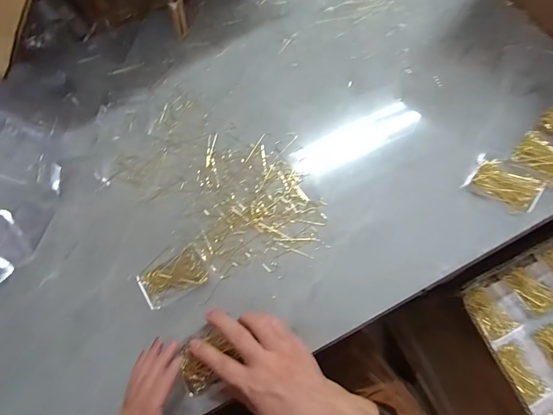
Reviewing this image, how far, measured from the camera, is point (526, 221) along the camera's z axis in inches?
16.00

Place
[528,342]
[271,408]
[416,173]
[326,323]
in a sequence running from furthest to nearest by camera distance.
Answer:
1. [528,342]
2. [416,173]
3. [326,323]
4. [271,408]

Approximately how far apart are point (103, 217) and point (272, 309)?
10.12 inches

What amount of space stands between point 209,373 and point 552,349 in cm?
49.1

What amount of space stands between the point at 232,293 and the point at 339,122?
11.31 inches

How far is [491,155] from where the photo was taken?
1.456 ft

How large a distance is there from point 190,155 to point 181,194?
0.197ft

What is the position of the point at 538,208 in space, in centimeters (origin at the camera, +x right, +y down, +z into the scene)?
(33.1, 0.1, 41.0)

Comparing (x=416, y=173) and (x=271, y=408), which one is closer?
(x=271, y=408)

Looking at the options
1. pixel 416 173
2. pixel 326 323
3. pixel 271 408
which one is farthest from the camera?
pixel 416 173

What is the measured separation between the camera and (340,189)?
43.6 cm

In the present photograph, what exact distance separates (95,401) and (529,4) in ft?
2.84

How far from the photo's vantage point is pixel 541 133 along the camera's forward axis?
1.436ft

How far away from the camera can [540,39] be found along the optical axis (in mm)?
525

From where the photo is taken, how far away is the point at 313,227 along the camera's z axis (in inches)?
16.46

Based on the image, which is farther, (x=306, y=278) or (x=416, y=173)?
(x=416, y=173)

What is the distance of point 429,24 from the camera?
0.54m

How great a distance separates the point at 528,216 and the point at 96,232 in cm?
55.5

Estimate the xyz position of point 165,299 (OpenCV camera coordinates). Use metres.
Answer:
(-0.133, 0.110, 0.389)

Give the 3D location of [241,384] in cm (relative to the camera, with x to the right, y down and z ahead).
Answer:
(-3.4, 17.3, 31.6)

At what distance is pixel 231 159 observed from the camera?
45.8 centimetres

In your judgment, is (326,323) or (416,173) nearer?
(326,323)
